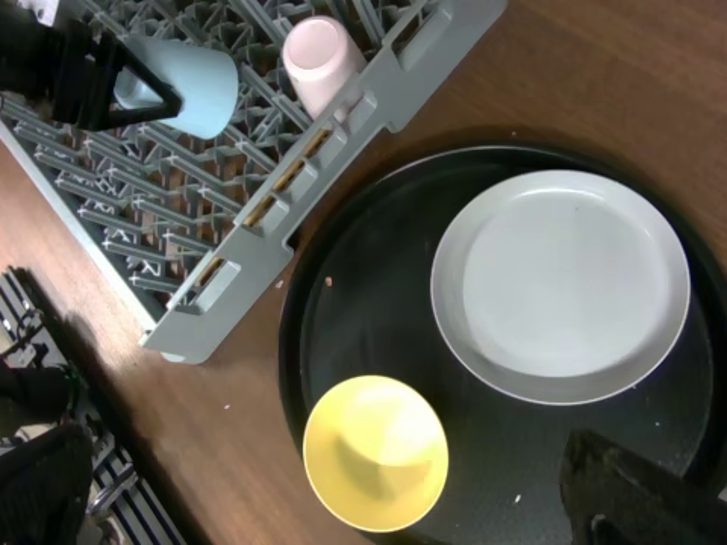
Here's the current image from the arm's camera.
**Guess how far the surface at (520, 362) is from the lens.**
41.6 centimeters.

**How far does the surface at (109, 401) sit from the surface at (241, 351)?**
18.1 centimeters.

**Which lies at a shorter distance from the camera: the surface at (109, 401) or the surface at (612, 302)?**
The surface at (612, 302).

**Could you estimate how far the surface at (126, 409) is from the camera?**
53.2 centimeters.

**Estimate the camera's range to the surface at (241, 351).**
50.1 centimeters.

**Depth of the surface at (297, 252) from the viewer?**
49.8 centimeters.

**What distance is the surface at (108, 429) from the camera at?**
50.8 centimeters.

